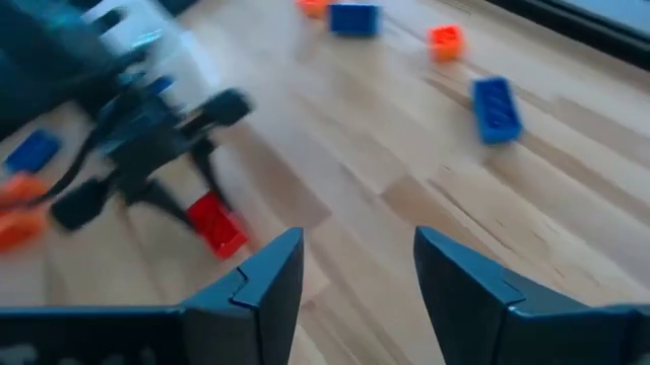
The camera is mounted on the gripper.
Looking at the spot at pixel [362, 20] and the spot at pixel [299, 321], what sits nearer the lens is the spot at pixel [299, 321].
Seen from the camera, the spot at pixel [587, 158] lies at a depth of 297 millimetres.
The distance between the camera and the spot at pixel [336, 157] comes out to 358 millimetres.
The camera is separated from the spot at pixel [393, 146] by 349 millimetres.
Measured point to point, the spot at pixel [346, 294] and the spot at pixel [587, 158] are 251 millimetres apart.
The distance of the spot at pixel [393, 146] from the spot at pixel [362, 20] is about 177 millimetres.
